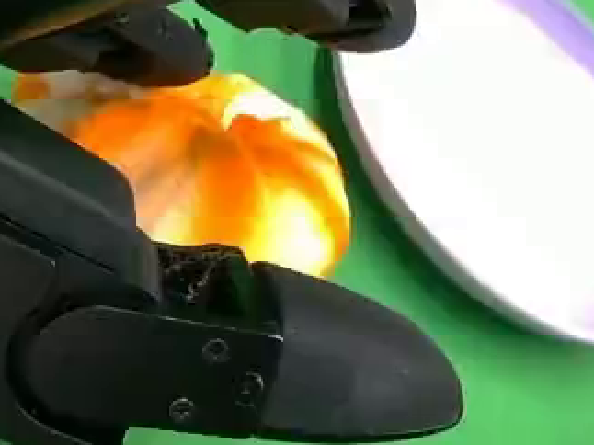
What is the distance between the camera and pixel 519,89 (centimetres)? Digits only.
34.5
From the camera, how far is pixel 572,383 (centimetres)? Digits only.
27.4
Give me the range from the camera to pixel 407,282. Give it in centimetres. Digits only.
25.7
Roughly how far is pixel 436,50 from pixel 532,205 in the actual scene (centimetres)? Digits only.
8.0
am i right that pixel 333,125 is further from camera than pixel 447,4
no
